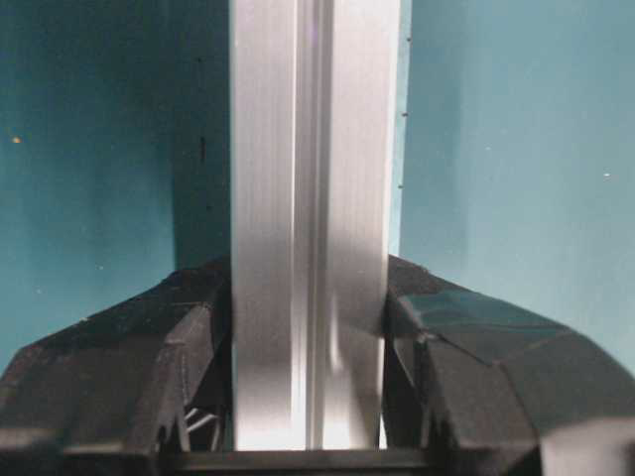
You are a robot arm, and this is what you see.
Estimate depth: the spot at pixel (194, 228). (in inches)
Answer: about 7.1 inches
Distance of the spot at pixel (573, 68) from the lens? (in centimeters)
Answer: about 16.6 centimeters
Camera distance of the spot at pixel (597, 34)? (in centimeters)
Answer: about 16.4 centimeters
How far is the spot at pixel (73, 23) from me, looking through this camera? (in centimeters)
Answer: about 16.2 centimeters
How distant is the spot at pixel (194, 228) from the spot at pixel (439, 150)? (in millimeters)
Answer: about 71 millimeters
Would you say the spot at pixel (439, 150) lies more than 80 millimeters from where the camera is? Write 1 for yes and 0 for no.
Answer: 1
